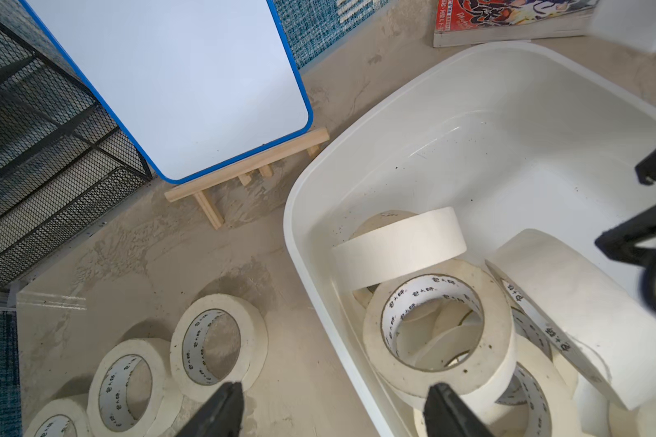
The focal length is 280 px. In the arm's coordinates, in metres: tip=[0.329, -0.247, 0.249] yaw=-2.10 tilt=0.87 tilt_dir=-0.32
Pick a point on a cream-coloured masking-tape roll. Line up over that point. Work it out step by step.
Cream-coloured masking-tape roll: pixel (122, 431)
Where the gripper would land: (376, 373)
Error right in the picture ≈ -0.314 m
Error up in the picture ≈ -0.065 m
Picture right, in the arm's axes = (cos(yaw), sin(yaw)) = (cos(-2.10), sin(-2.10)) = (-0.505, -0.863)
Picture up, in the arm's axes = (-sin(yaw), cos(yaw)) = (0.863, -0.505)
Move = error right × picture right + error up × picture up = -0.314 × (-0.505, -0.863) + (-0.065) × (0.863, -0.505) = (0.102, 0.304) m
New position = tip + move = (0.329, -0.247) + (0.102, 0.304) = (0.431, 0.057) m
Distance to move = √(0.102² + 0.304²) = 0.321 m
Lined up to begin with (within 0.02 m)? 0.321 ≥ 0.02, so no
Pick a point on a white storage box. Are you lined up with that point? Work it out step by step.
White storage box: pixel (510, 138)
Where the gripper would land: (376, 373)
Error right in the picture ≈ 0.169 m
Error up in the picture ≈ 0.245 m
Picture right, in the arm's axes = (cos(yaw), sin(yaw)) = (cos(-2.10), sin(-2.10)) = (-0.505, -0.863)
Picture up, in the arm's axes = (-sin(yaw), cos(yaw)) = (0.863, -0.505)
Move = error right × picture right + error up × picture up = 0.169 × (-0.505, -0.863) + 0.245 × (0.863, -0.505) = (0.126, -0.270) m
New position = tip + move = (0.329, -0.247) + (0.126, -0.270) = (0.455, -0.517) m
Distance to move = √(0.126² + (-0.270)²) = 0.298 m
Lined up (within 0.02 m)? 0.298 ≥ 0.02, so no
